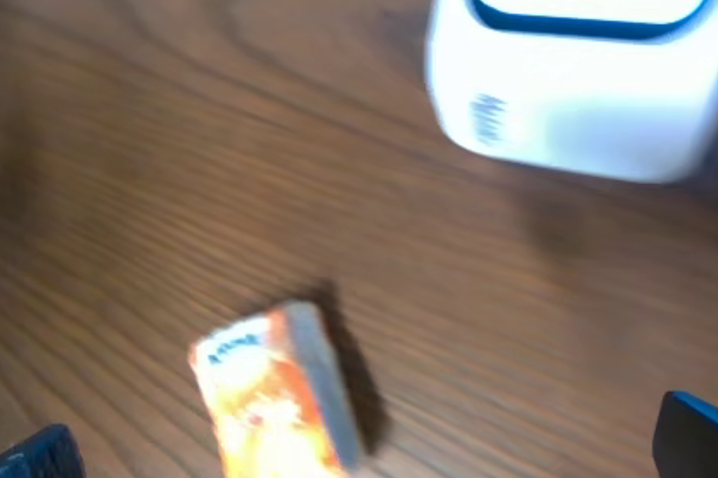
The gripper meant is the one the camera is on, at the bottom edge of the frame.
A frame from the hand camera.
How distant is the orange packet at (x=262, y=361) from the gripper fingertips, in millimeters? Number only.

135

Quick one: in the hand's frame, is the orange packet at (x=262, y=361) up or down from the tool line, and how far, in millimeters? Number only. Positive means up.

-61

